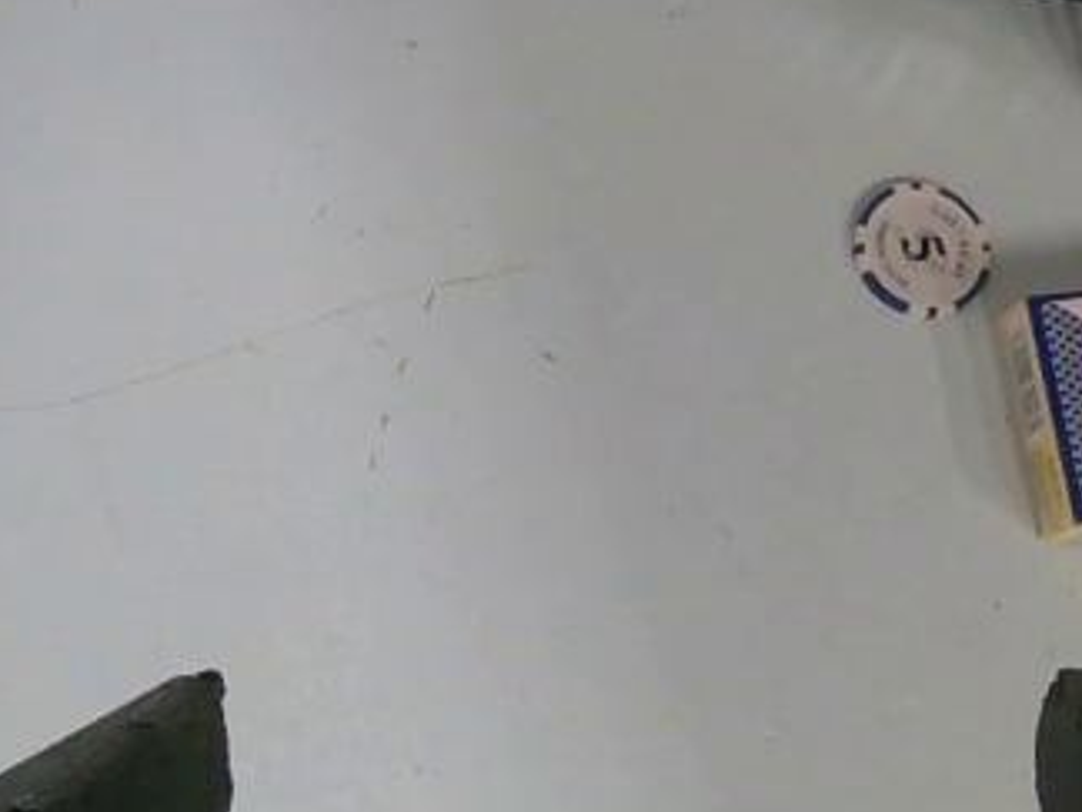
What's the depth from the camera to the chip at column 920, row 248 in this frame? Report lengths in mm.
408
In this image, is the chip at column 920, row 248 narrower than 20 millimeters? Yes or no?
no
